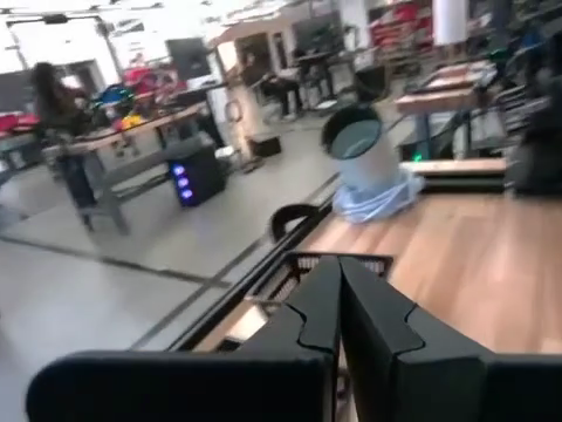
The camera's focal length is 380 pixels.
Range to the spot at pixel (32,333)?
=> 2.407m
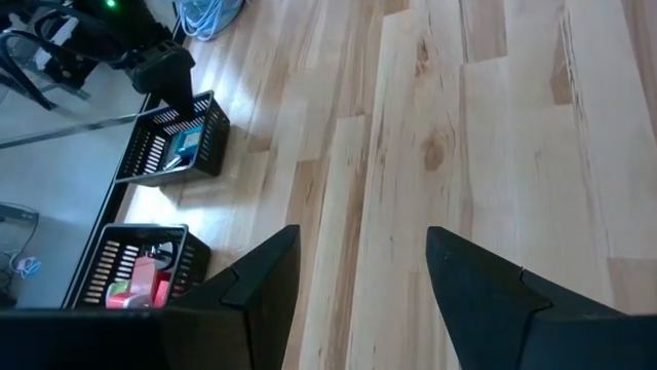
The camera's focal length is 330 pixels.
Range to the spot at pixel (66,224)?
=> 2.275m
